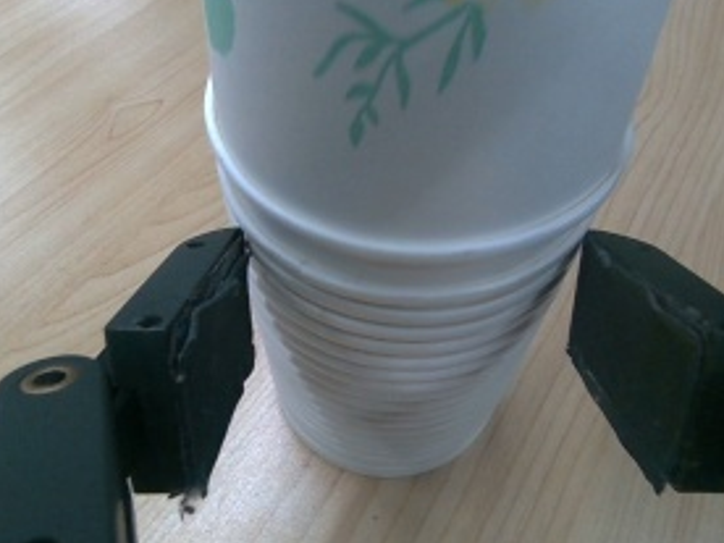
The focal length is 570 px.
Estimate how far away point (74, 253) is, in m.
0.209
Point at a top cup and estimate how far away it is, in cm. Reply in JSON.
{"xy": [428, 85], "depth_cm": 5.9}
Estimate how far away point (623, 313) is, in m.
0.087
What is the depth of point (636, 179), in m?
0.240
